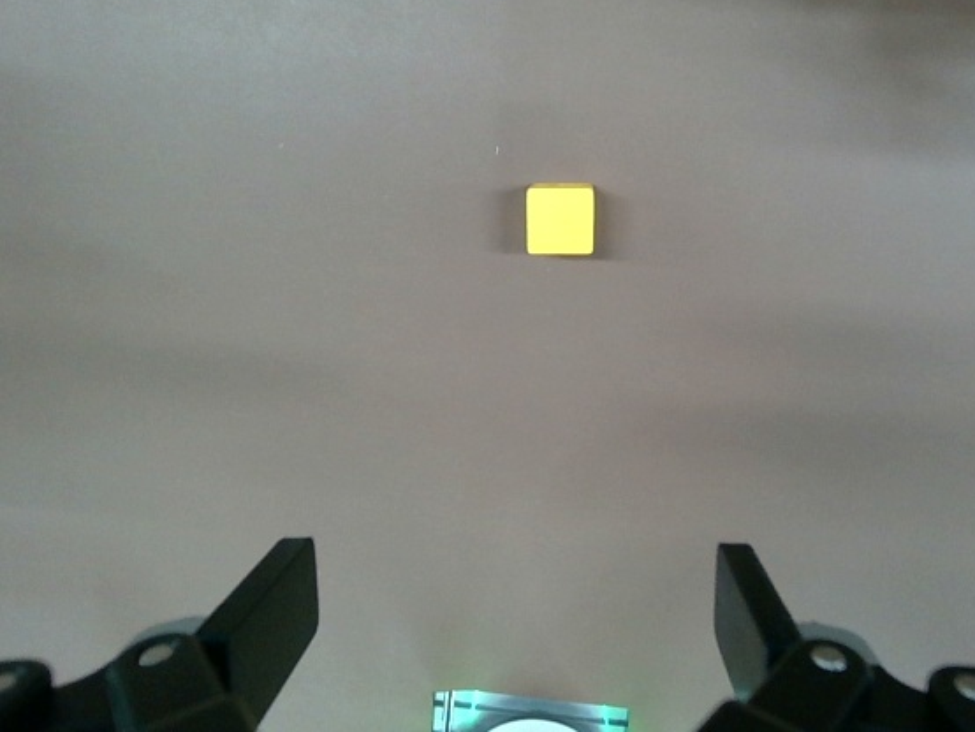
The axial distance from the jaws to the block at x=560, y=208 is 348 mm.
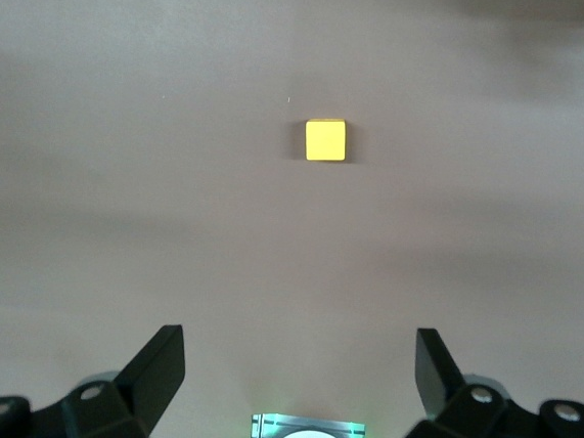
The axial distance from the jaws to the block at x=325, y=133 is 348 mm.
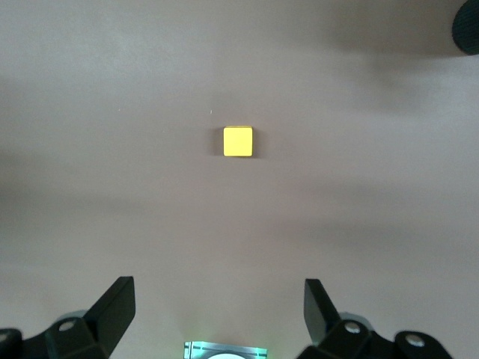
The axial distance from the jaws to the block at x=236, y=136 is 348 mm.
